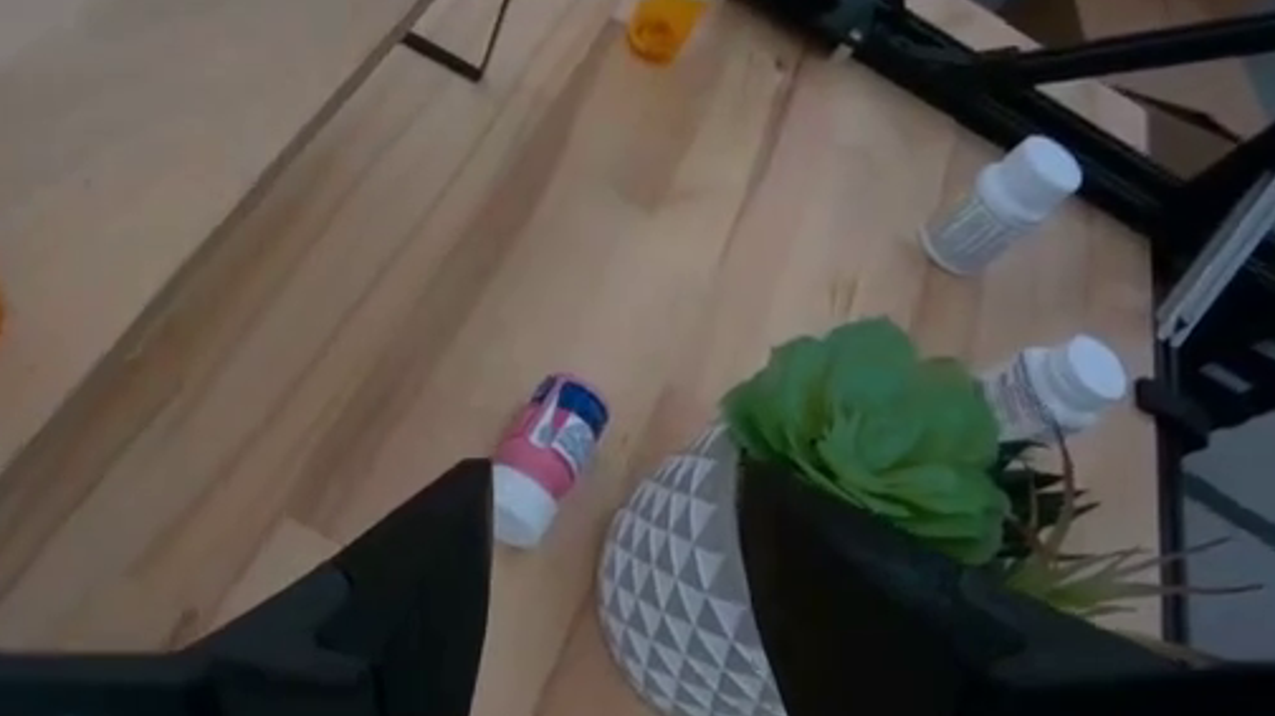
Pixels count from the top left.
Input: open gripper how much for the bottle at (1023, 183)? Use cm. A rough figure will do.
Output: 5 centimetres
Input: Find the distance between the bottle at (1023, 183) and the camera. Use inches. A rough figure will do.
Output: 20 inches
